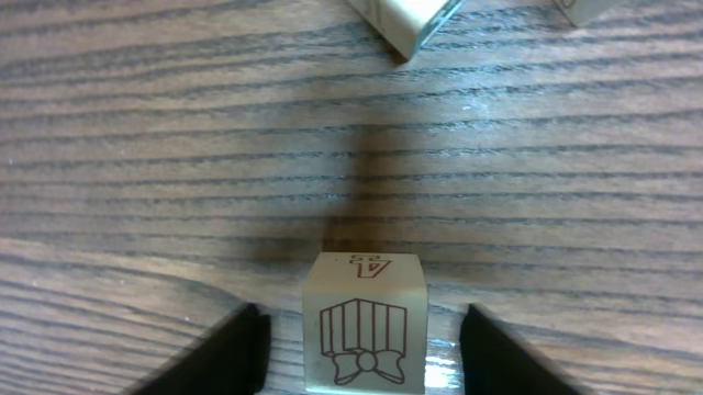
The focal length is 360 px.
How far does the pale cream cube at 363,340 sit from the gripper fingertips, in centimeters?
1.1 centimeters

